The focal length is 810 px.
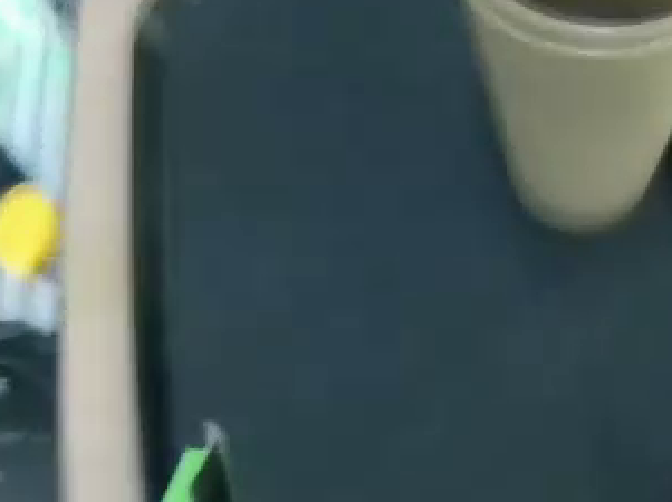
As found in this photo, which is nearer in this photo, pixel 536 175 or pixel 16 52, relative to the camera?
pixel 536 175

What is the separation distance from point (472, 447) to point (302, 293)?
0.100 meters

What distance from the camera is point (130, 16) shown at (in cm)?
43.4

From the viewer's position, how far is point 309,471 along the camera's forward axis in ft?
1.079

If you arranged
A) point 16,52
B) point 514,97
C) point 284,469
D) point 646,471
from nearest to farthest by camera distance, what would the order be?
point 514,97 → point 646,471 → point 284,469 → point 16,52

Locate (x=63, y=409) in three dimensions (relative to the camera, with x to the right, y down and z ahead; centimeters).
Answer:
(-13.3, 7.6, 37.5)

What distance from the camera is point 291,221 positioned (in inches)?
14.52

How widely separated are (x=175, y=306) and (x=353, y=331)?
3.40 inches

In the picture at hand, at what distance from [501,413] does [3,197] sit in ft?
1.427

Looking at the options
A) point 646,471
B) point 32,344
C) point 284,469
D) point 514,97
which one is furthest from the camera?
point 32,344

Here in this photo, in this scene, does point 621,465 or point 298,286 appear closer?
point 621,465

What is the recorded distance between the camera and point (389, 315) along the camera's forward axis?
343 mm

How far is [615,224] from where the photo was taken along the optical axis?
33.3 cm

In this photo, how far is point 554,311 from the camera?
326mm

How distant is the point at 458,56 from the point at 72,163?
0.207 m

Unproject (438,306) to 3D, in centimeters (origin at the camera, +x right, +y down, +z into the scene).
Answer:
(4.3, 2.4, 33.9)

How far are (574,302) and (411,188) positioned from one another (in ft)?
0.290

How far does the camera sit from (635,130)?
0.796 feet

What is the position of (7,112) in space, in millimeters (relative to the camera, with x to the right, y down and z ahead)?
(-275, -112, 631)

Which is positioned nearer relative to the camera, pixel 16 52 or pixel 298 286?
pixel 298 286

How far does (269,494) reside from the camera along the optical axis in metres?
0.330

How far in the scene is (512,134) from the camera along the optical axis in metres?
0.286

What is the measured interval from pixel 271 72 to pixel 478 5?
20.0 cm
